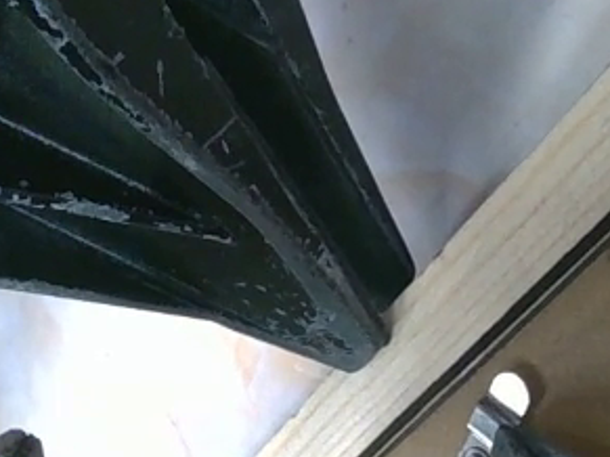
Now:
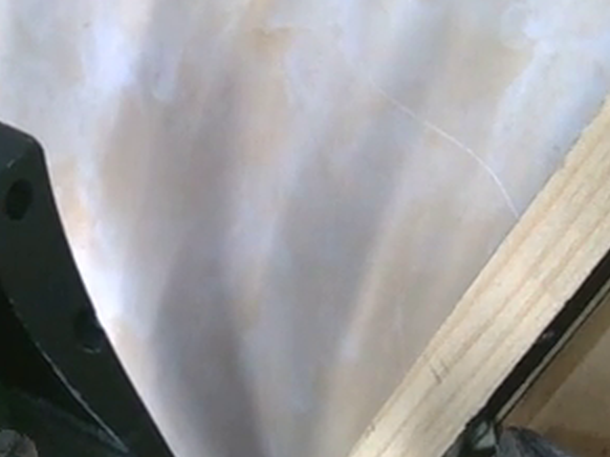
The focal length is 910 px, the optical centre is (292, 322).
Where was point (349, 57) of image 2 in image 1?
out of view
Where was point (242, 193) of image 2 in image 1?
out of view
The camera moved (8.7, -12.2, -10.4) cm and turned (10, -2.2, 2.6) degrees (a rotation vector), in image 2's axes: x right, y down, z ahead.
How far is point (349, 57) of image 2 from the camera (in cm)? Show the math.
Same point in image 1: out of view, so can't triangulate
Estimated depth: about 19.0 cm
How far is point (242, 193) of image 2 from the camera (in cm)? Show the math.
Same point in image 1: out of view, so can't triangulate
Estimated depth: about 21.7 cm
